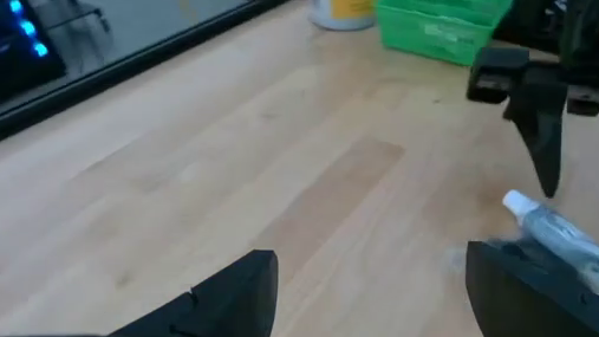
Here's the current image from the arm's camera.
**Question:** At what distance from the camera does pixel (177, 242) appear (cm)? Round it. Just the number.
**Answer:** 31

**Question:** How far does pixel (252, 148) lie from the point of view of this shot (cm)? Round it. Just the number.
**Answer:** 39

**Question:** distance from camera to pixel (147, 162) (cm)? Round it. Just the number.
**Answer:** 38

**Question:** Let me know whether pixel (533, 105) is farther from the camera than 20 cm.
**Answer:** yes

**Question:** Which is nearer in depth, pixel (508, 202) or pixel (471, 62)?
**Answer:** pixel (508, 202)

